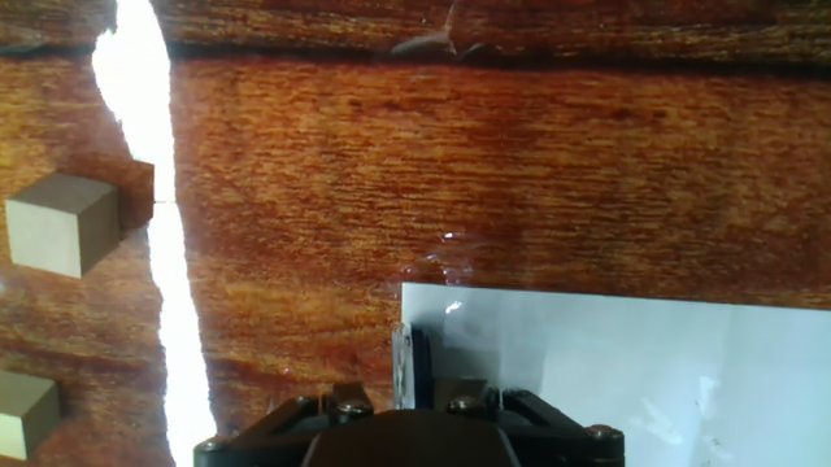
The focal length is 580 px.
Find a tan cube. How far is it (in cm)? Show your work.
Location: (61, 213)
Edges: (52, 271), (71, 177)
Apparent size = sqrt((71 - 52)**2 + (271 - 177)**2) = 96 px
Actual size ~ 4.1 cm
Depth = focal length * actual size / apparent size = 580 * 4.1 / 96 = 24.8 cm
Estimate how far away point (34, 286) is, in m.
0.29
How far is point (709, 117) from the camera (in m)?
0.23
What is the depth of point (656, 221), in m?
0.25
